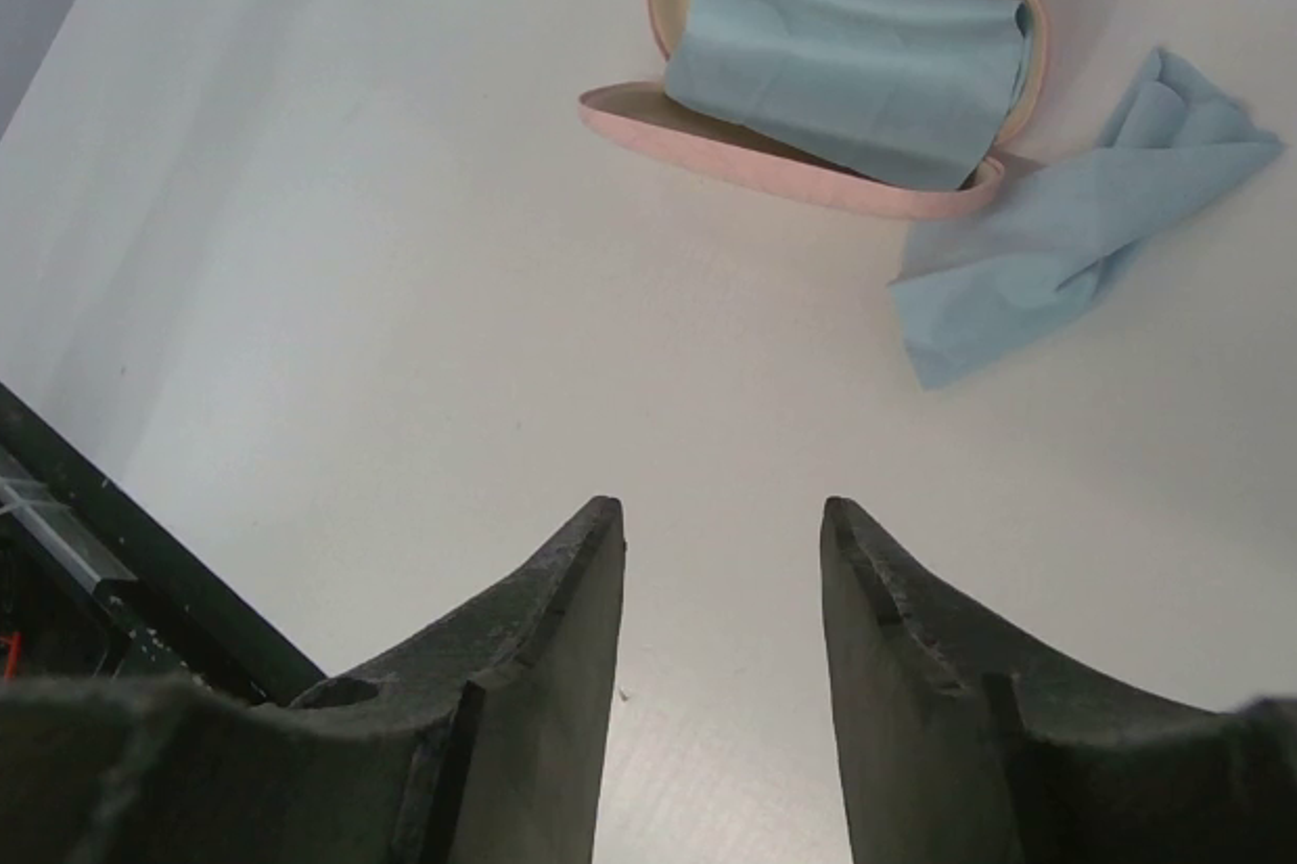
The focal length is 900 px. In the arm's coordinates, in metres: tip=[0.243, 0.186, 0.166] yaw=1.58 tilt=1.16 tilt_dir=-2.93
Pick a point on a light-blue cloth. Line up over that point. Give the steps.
Light-blue cloth: pixel (842, 51)
Going straight down, the gripper lands at: (928, 564)
Gap right in the picture: about -0.018 m
Gap up in the picture: about 0.185 m
Picture right, in the arm's axes = (cos(yaw), sin(yaw)) = (cos(1.58), sin(1.58)) = (-0.009, 1.000)
Picture up, in the arm's axes = (-sin(yaw), cos(yaw)) = (-1.000, -0.009)
Move = gap right * picture right + gap up * picture up = -0.018 * (-0.009, 1.000) + 0.185 * (-1.000, -0.009) = (-0.185, -0.020) m
Target = tip + move = (0.243, 0.186) + (-0.185, -0.020) = (0.058, 0.166) m
Distance to move = sqrt((-0.185)^2 + (-0.020)^2) = 0.186 m
Lined up to begin with (within 0.02 m)? 0.186 >= 0.02, so no
